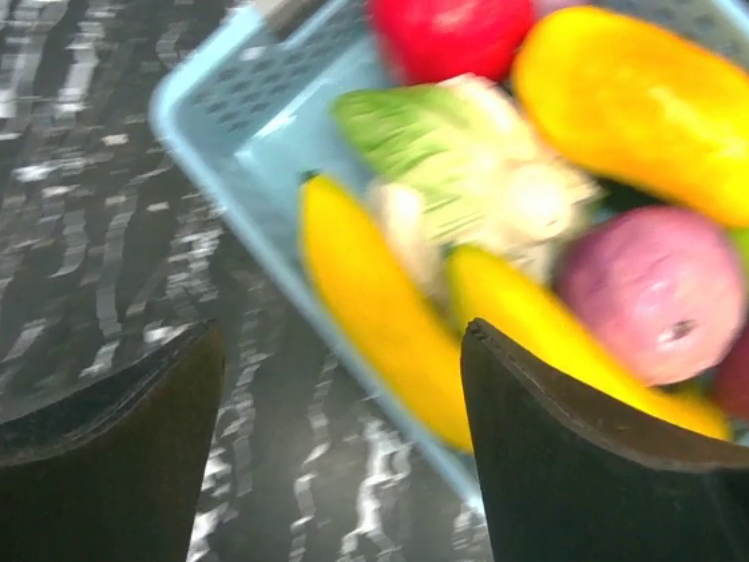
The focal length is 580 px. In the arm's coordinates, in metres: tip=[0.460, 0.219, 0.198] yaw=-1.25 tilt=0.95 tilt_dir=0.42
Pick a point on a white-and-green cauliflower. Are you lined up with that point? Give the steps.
White-and-green cauliflower: at (474, 185)
Spot straight below the gripper: (367, 317)
Gap right in the picture: about 0.042 m
Gap up in the picture: about 0.053 m
Picture right, in the arm's axes = (cos(yaw), sin(yaw)) = (cos(-1.25), sin(-1.25)) = (0.315, -0.949)
Picture up, in the arm's axes = (-sin(yaw), cos(yaw)) = (0.949, 0.315)
Move = gap right * picture right + gap up * picture up = 0.042 * (0.315, -0.949) + 0.053 * (0.949, 0.315) = (0.064, -0.023) m
New position = tip + move = (0.460, 0.219) + (0.064, -0.023) = (0.524, 0.196) m
Distance to move = sqrt(0.064^2 + (-0.023)^2) = 0.068 m
Lined up (within 0.02 m)? 0.068 >= 0.02, so no
